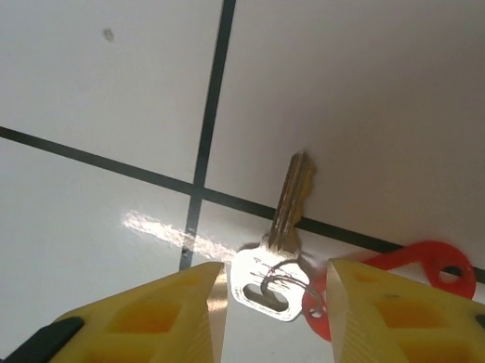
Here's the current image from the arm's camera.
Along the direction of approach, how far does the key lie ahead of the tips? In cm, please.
1.7

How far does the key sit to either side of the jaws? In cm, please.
0.1 left

